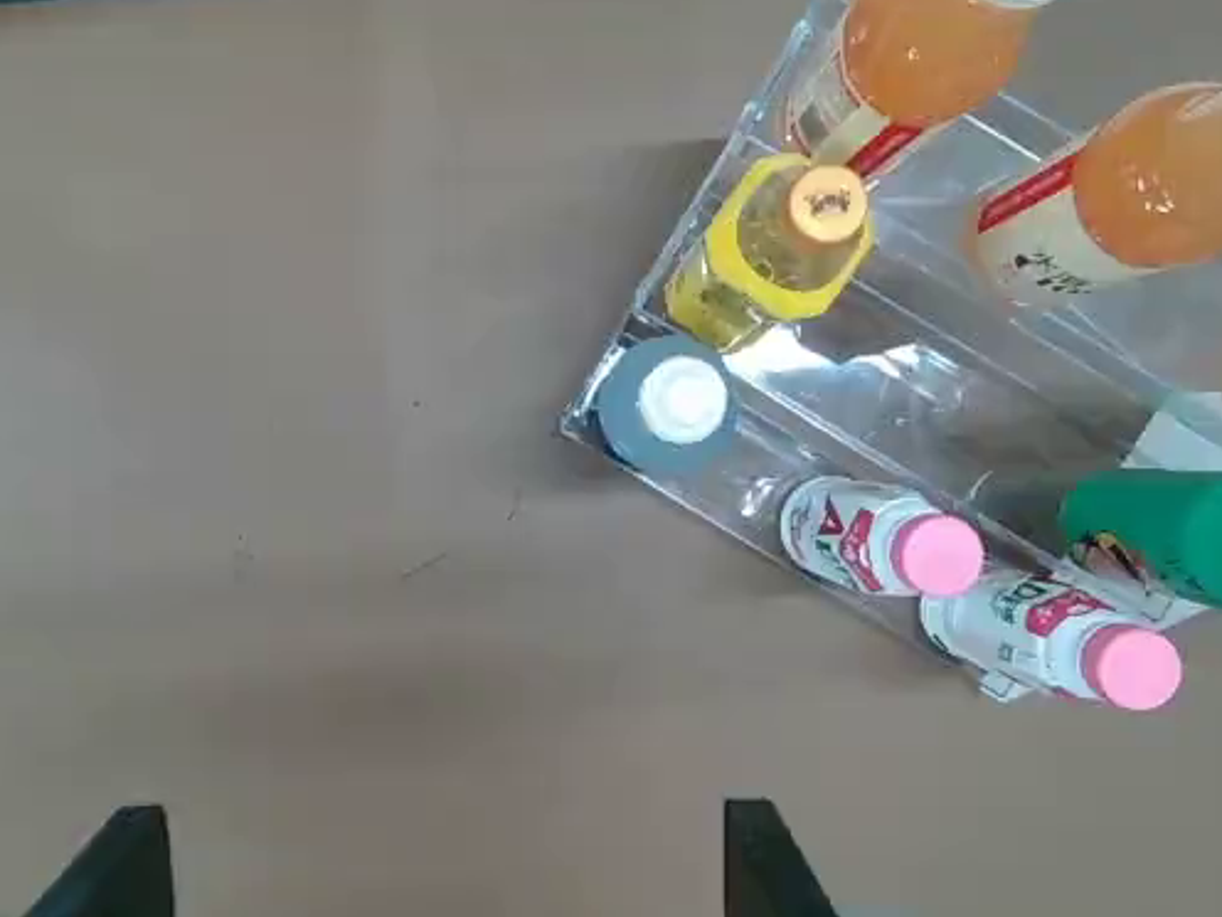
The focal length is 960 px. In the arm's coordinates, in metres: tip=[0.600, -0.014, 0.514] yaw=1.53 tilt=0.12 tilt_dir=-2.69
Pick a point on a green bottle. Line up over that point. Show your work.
Green bottle: at (1208, 533)
Spot straight below the gripper: (540, 546)
Offset right in the picture ≈ 0.311 m
Offset up in the picture ≈ 0.024 m
Picture right, in the arm's axes = (cos(yaw), sin(yaw)) = (cos(1.53), sin(1.53)) = (0.041, 0.999)
Picture up, in the arm's axes = (-sin(yaw), cos(yaw)) = (-0.999, 0.041)
Move = offset right × picture right + offset up × picture up = 0.311 × (0.041, 0.999) + 0.024 × (-0.999, 0.041) = (-0.011, 0.312) m
New position = tip + move = (0.600, -0.014) + (-0.011, 0.312) = (0.589, 0.298) m
Distance to move = √((-0.011)² + 0.312²) = 0.312 m
Already lined up (within 0.02 m)? 0.312 ≥ 0.02, so no
